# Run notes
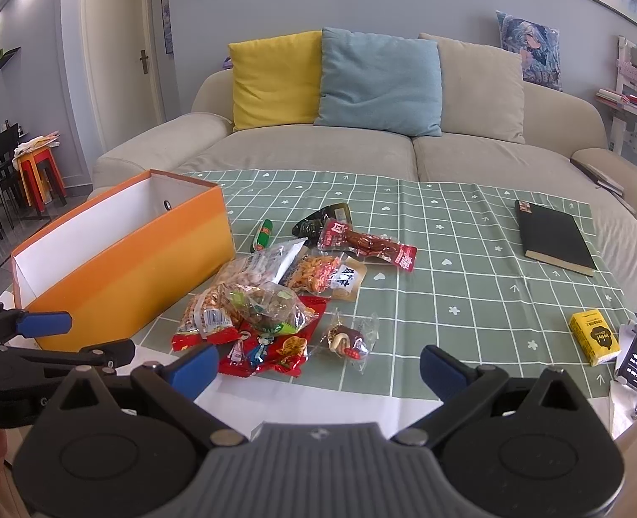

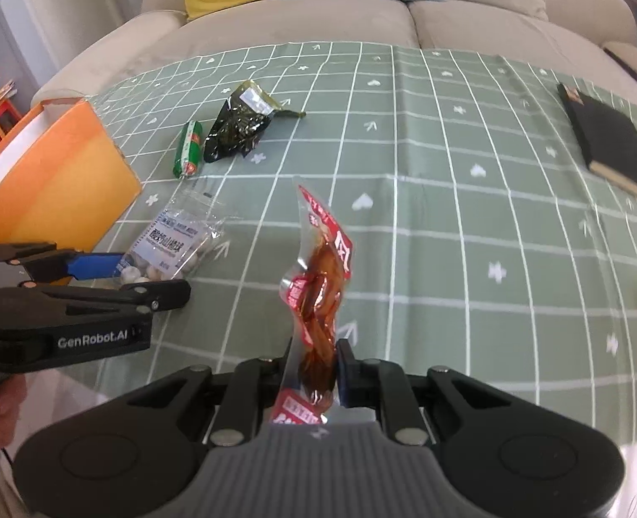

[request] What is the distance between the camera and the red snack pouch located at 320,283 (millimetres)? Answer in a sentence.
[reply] It's 126 mm away.
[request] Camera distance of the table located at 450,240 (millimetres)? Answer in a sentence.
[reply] The camera is 197 mm from the table located at 450,240.
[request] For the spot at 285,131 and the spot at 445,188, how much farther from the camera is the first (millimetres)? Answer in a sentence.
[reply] The spot at 285,131 is farther by 61 mm.
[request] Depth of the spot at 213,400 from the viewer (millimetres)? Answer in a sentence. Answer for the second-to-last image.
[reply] I'd estimate 265 mm.
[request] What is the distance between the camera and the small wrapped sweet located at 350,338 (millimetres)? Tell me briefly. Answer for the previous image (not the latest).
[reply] 287 mm from the camera.
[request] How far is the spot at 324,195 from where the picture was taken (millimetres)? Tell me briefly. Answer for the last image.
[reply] About 231 mm.
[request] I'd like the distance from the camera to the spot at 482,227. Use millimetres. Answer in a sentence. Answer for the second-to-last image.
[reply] Its depth is about 495 mm.
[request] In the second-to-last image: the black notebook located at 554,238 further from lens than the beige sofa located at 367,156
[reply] No.
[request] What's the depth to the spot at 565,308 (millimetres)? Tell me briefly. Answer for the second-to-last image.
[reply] Looks like 325 mm.
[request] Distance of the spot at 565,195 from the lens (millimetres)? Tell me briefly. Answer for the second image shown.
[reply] Close to 208 mm.
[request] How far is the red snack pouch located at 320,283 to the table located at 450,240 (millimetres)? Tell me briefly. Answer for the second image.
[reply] Somewhere around 115 mm.
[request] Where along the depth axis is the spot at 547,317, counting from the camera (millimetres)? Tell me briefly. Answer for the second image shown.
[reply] Maybe 159 mm.
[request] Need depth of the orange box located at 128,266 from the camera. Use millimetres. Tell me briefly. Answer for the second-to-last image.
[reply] 303 mm or so.
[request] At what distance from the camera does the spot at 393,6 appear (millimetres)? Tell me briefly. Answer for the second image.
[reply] 535 mm from the camera.
